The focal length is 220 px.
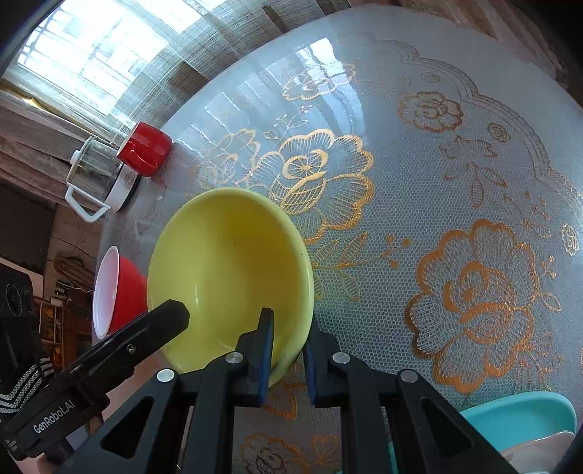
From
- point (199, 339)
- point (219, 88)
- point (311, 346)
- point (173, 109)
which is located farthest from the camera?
point (173, 109)

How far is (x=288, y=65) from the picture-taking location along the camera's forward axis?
248 millimetres

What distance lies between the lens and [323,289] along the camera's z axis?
131 mm

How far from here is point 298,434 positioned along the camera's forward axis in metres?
0.11

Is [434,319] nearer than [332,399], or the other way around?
[332,399]

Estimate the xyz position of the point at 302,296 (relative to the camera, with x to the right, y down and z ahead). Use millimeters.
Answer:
(6, 17, 91)

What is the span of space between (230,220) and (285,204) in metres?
0.05

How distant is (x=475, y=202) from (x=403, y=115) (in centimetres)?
9.1

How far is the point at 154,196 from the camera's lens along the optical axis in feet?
1.02

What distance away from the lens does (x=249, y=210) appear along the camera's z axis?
12.0 centimetres

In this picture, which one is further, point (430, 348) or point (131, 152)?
point (131, 152)

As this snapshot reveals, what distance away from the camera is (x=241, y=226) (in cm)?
13.3

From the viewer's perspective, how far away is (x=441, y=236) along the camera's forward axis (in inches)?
4.09

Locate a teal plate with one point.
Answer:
(517,419)

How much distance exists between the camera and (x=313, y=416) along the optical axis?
10.8 centimetres

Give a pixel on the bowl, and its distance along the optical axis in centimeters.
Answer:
(226, 270), 15.3 centimeters

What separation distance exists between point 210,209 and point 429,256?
0.436 feet

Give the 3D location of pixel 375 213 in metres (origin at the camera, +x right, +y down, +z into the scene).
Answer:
(0.054, -0.025, 0.128)

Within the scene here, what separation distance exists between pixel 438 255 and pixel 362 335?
61mm
